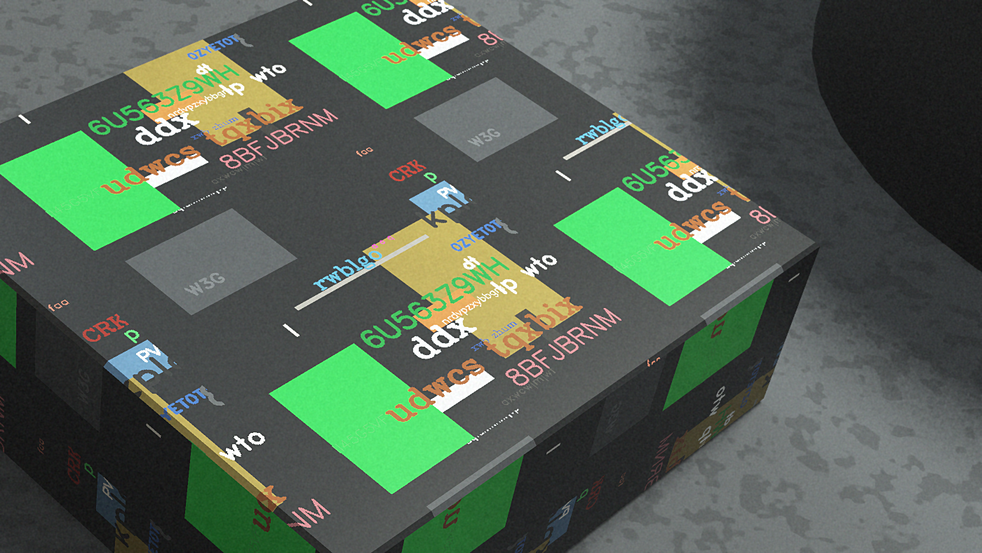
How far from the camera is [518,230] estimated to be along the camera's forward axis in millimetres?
326

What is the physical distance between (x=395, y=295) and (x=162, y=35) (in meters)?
0.142

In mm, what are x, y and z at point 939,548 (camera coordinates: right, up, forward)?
(82, -50, 343)

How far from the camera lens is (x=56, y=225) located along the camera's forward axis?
0.307 m

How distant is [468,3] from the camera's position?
0.456 meters

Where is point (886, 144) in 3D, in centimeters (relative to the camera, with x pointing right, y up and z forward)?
(8.9, 3.0, 42.2)

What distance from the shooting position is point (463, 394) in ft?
0.961

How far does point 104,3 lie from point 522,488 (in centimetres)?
19.1

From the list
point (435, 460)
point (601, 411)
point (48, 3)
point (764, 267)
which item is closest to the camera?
point (435, 460)

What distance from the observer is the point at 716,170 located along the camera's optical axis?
1.380ft

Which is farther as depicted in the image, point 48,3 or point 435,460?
point 48,3

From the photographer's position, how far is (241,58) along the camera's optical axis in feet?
1.152

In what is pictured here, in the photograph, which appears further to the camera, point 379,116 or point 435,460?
point 379,116

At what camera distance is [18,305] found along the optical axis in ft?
0.969

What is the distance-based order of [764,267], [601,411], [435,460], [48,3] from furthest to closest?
[48,3]
[764,267]
[601,411]
[435,460]

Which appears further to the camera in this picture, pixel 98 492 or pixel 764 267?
pixel 764 267

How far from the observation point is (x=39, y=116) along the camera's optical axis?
1.075 ft

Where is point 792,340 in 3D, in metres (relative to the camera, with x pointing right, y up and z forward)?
(0.061, -0.013, 0.380)

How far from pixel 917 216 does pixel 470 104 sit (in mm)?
121

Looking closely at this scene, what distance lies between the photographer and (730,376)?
341 mm

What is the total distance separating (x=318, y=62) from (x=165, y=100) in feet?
0.107

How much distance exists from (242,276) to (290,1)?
15.3cm
